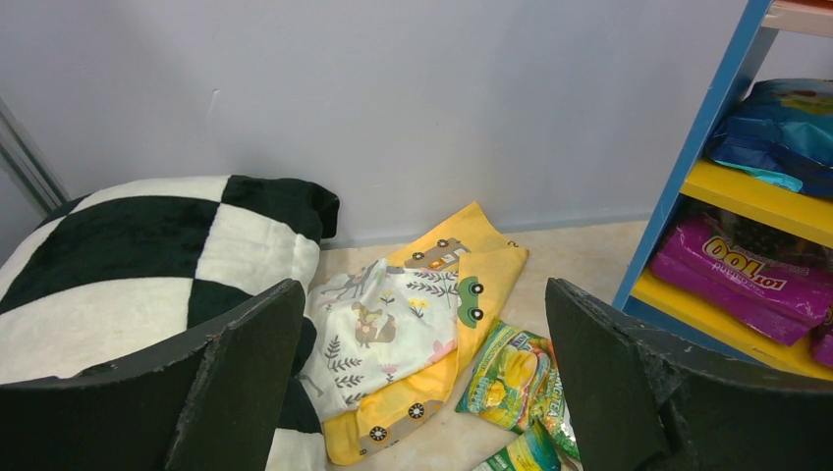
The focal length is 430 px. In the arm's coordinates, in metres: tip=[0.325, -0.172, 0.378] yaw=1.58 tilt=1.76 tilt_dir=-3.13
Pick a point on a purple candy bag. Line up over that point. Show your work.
Purple candy bag: at (773, 293)
Going straight down, the gripper lands at: (422, 465)
Error right in the image ≈ 0.301 m
Error up in the image ≈ 0.145 m
Image right, in the arm's axes = (cos(yaw), sin(yaw)) = (cos(1.58), sin(1.58)) = (-0.009, 1.000)
Image up, in the arm's axes = (-sin(yaw), cos(yaw)) = (-1.000, -0.009)
Move = error right × image right + error up × image up = 0.301 × (-0.009, 1.000) + 0.145 × (-1.000, -0.009) = (-0.148, 0.300) m
Goal = tip + move = (0.325, -0.172) + (-0.148, 0.300) = (0.177, 0.128) m
Length of the move = √((-0.148)² + 0.300²) = 0.335 m
Lined up already (within 0.02 m)? 0.335 ≥ 0.02, so no
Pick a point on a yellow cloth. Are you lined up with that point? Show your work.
Yellow cloth: at (397, 407)
Going straight down, the gripper lands at: (422, 465)
Error right in the image ≈ -0.029 m
Error up in the image ≈ 0.147 m
Image right, in the arm's axes = (cos(yaw), sin(yaw)) = (cos(1.58), sin(1.58)) = (-0.009, 1.000)
Image up, in the arm's axes = (-sin(yaw), cos(yaw)) = (-1.000, -0.009)
Move = error right × image right + error up × image up = -0.029 × (-0.009, 1.000) + 0.147 × (-1.000, -0.009) = (-0.147, -0.030) m
Goal = tip + move = (0.325, -0.172) + (-0.147, -0.030) = (0.178, -0.202) m
Length of the move = √((-0.147)² + (-0.030)²) = 0.150 m
Lined up (within 0.02 m)? 0.150 ≥ 0.02, so no
